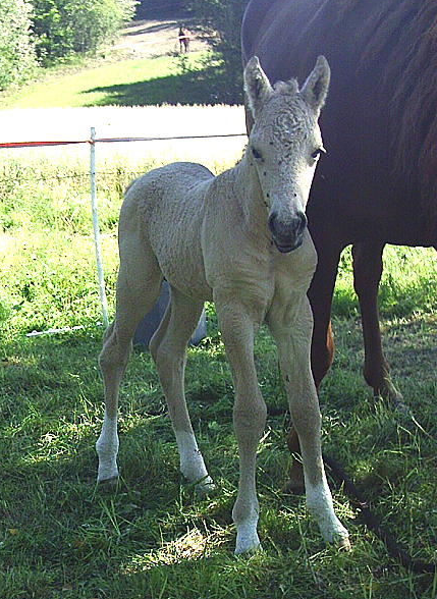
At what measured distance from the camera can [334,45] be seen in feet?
10.1

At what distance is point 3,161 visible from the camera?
10.7 meters

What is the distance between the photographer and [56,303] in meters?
6.21

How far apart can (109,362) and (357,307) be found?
116 inches

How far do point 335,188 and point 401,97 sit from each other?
1.63 feet

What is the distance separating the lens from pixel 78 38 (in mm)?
45975

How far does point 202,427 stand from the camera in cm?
391

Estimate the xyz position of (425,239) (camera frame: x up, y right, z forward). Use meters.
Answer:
(0.22, 0.75, 2.78)

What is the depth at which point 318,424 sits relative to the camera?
8.92 feet

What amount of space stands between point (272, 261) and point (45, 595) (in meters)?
1.36

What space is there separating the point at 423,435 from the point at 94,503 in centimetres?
153

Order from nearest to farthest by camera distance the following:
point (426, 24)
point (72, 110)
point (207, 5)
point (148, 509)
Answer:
1. point (426, 24)
2. point (148, 509)
3. point (72, 110)
4. point (207, 5)

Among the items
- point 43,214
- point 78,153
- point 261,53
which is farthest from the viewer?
point 78,153

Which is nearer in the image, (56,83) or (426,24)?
(426,24)

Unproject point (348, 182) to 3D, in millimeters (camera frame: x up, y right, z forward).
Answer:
(445, 498, 2925)

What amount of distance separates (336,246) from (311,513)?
106 cm

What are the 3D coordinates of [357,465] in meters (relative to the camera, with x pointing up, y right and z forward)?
(-0.71, 0.59, 3.28)

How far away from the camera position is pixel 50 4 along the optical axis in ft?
154

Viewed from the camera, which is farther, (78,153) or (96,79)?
(96,79)

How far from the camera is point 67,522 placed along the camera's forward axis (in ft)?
9.97

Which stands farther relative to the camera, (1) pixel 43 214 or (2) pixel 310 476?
(1) pixel 43 214

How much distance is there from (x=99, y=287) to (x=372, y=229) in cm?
353

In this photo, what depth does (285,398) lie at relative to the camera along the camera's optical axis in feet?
13.4
